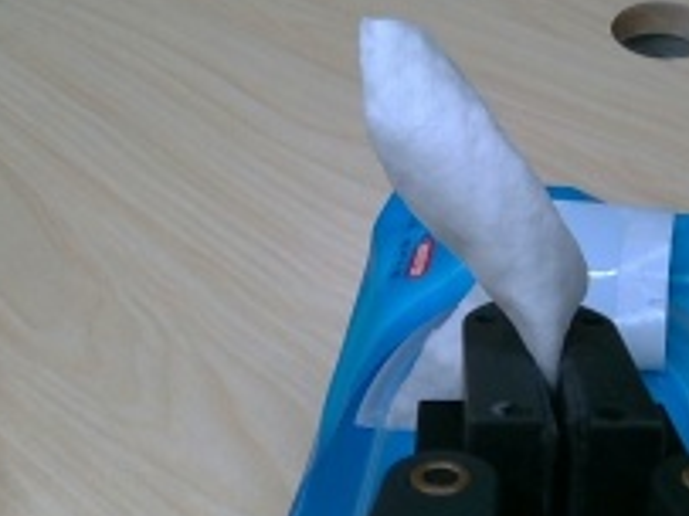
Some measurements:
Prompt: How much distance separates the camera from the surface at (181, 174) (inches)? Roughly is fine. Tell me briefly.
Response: The surface at (181, 174) sits 13 inches from the camera.

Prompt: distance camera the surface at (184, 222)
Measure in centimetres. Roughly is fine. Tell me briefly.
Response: From where the picture was taken, the surface at (184, 222) is about 31 centimetres away.

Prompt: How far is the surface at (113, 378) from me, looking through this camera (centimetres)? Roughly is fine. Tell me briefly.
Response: Along the camera's viewing axis, the surface at (113, 378) is 26 centimetres out.

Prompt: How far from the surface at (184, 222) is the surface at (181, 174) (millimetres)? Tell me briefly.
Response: The surface at (181, 174) and the surface at (184, 222) are 30 millimetres apart.

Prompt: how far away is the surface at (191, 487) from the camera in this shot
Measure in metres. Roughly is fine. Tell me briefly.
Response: From where the picture was taken, the surface at (191, 487) is about 0.23 metres away.

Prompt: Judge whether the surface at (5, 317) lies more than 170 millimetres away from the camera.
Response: yes

